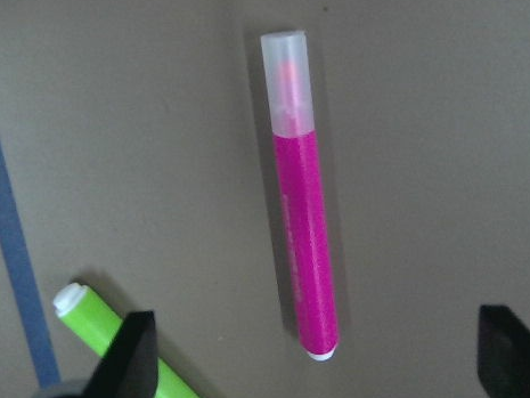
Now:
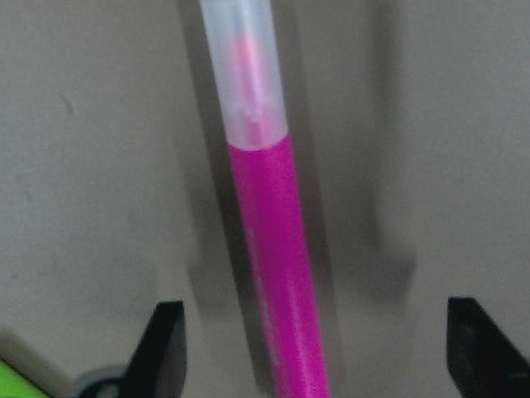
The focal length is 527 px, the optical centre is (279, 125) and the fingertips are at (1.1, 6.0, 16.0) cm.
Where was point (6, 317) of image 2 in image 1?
[104, 261]
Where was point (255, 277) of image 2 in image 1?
[287, 232]
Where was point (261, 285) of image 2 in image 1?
[292, 235]
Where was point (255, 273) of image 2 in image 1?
[287, 229]
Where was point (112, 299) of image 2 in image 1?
[181, 250]
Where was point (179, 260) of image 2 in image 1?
[233, 219]
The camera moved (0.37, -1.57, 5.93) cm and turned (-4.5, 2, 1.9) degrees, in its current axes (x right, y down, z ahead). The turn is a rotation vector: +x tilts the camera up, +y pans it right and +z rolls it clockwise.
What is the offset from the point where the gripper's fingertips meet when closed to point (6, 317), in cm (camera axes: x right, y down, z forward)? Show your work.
Same point in image 1: (104, 261)
Lens distortion: small
With the camera's turn undone = (104, 261) rotated by (4.5, -2, -1.9) degrees = (91, 225)
Disparity in y = 225 - 317 = -92 px
Pixels from centre = 225 - 125 = 100 px
Depth = (focal length * move down - pixels from centre * move ahead) / disparity = (527 * (-1.57) - 100 * 5.93) / (-92) = (-827.39 - 593) / (-92) = -1420.39 / (-92) = 15.4 cm
Right of the camera = (x - centre x) * depth / focal length = (6 - 279) * 15.4 / 527 = -8.0 cm
Down from the camera = (y - centre y) * depth / focal length = (317 - 125) * 15.4 / 527 = 5.6 cm
Offset = (right, down, depth) - fingertips = (-8.0, 5.6, 15.4) - (1.1, 6.0, 16.0) = (-9.1, -0.4, -0.6) cm
Between the fingers? no
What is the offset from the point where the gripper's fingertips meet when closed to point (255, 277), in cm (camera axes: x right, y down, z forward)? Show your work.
Same point in image 1: (287, 232)
Lens distortion: small
With the camera's turn undone = (287, 232) rotated by (4.5, -2, -1.9) degrees = (271, 189)
Disparity in y = 189 - 277 = -88 px
Pixels from centre = 189 - 125 = 64 px
Depth = (focal length * move down - pixels from centre * move ahead) / disparity = (527 * (-1.57) - 64 * 5.93) / (-88) = (-827.39 - 379.52) / (-88) = -1206.91 / (-88) = 13.7 cm
Right of the camera = (x - centre x) * depth / focal length = (255 - 279) * 13.7 / 527 = -0.6 cm
Down from the camera = (y - centre y) * depth / focal length = (277 - 125) * 13.7 / 527 = 4.0 cm
Offset = (right, down, depth) - fingertips = (-0.6, 4.0, 13.7) - (1.1, 6.0, 16.0) = (-1.7, -2.0, -2.3) cm
Between the fingers? no
